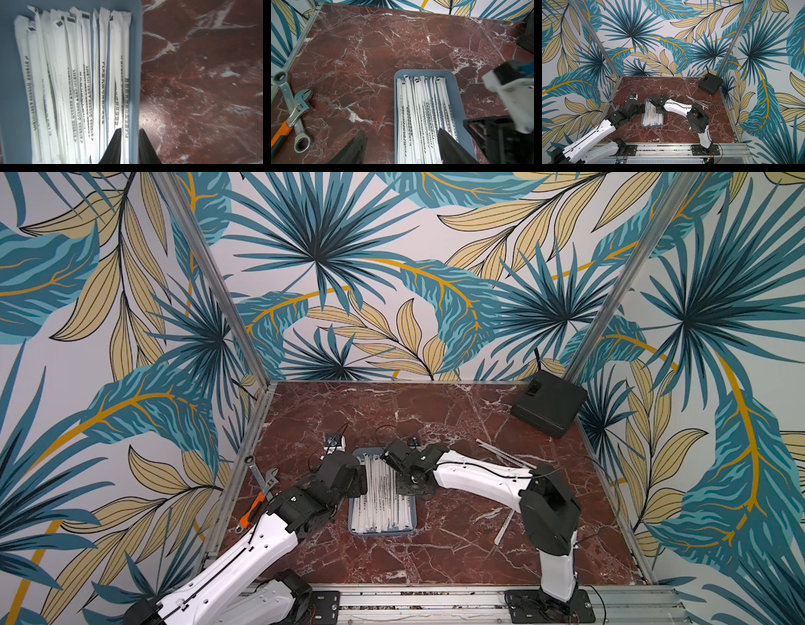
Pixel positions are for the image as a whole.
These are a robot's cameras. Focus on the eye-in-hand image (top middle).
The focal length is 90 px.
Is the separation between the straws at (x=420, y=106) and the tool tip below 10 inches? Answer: yes
